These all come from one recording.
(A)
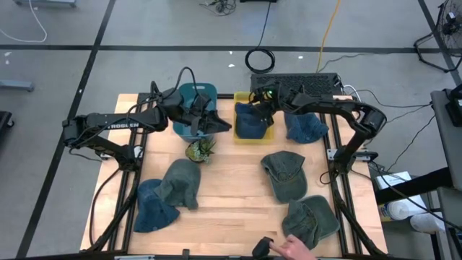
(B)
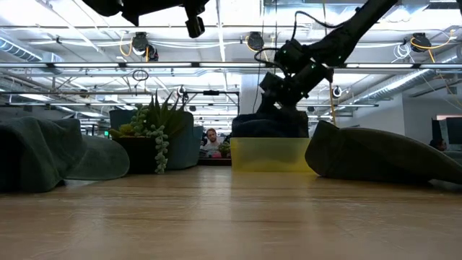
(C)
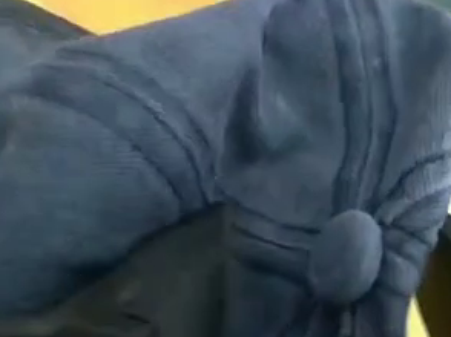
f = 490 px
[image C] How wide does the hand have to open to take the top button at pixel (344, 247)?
0.011 m
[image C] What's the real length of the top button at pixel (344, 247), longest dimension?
0.016 m
